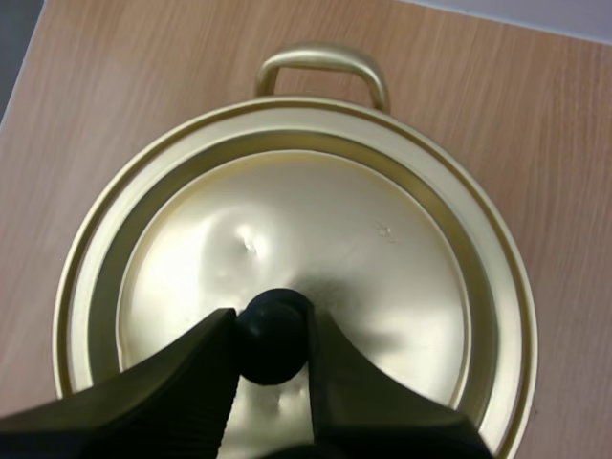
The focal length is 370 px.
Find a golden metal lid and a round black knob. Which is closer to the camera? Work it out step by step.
Golden metal lid: at (382, 239), depth ≈ 14.0 cm
Round black knob: at (273, 337), depth ≈ 11.5 cm
Comparison: 11.5 < 14.0
Answer: round black knob
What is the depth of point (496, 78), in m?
0.21
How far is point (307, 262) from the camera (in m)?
0.14
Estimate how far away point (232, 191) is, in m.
0.15
